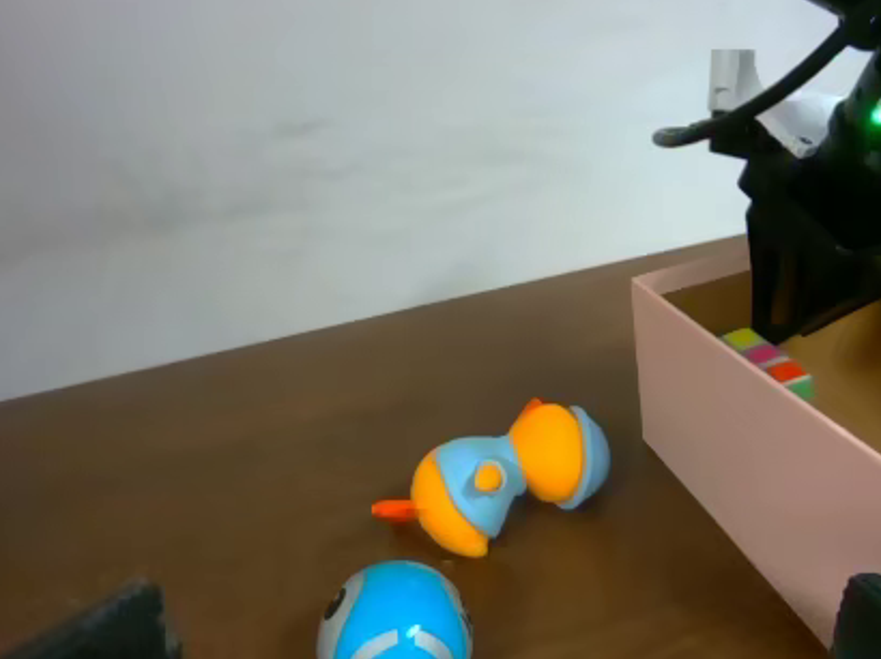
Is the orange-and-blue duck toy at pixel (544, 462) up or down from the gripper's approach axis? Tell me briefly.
Move the gripper down.
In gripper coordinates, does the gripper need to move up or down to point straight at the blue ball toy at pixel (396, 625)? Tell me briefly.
Shift down.
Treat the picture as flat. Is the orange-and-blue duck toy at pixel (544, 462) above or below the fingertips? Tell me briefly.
The orange-and-blue duck toy at pixel (544, 462) appears above the fingertips in the picture.
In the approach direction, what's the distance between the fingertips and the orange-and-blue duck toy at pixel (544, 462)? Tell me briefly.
Around 22.0cm forward.
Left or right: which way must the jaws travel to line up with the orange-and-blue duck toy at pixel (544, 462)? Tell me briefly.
The orange-and-blue duck toy at pixel (544, 462)? right.
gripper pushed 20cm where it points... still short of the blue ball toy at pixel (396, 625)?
no
